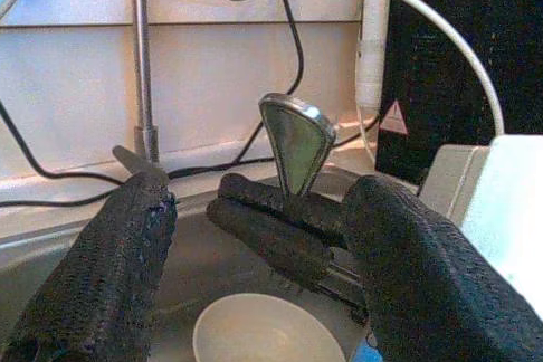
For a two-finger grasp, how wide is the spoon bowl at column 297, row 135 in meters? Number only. 0.031
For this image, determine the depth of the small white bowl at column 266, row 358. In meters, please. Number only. 0.483
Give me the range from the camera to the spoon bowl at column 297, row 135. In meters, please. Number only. 0.201
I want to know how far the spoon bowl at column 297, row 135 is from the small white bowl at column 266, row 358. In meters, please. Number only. 0.355
